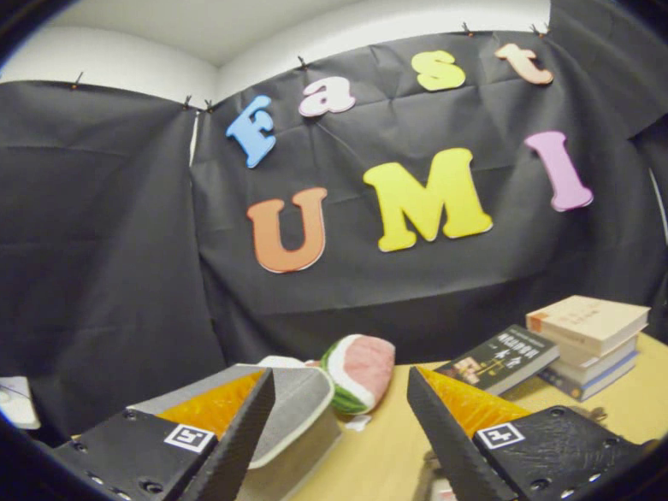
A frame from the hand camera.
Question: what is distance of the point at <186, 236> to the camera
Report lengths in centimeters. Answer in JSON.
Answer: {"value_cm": 110.3}

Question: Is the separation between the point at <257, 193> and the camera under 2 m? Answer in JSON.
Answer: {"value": true}

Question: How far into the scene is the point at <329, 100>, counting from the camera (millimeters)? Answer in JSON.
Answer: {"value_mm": 950}

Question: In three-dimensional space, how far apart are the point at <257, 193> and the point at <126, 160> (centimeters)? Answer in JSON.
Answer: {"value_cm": 67.1}

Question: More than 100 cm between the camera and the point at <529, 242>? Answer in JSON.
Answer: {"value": false}

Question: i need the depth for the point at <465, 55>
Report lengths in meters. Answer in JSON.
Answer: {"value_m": 0.728}

